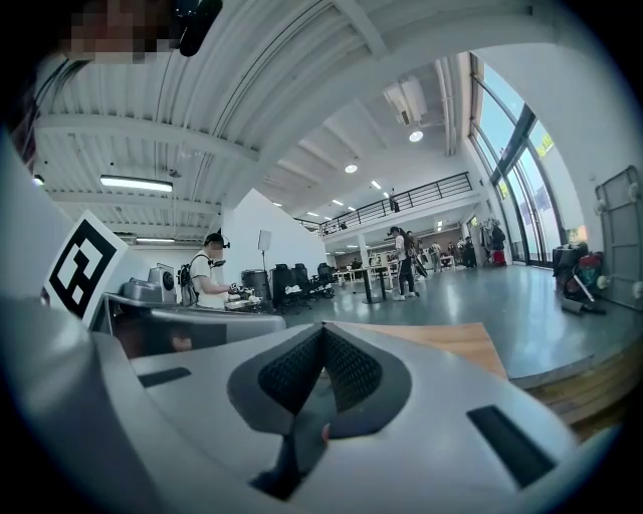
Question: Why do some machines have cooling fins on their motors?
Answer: The fins add surface area so that heat escapes into the air more quickly.

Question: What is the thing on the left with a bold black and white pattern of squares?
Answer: a square marker tag

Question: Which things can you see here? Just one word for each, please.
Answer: gripper, marker, people, chairs, tables, lights, railing, windows, floor, ceiling

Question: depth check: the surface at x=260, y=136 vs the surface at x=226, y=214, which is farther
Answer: The surface at x=226, y=214.

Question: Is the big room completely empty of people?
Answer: No, there are people standing in the room.

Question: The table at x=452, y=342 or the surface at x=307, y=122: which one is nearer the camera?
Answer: The table at x=452, y=342.

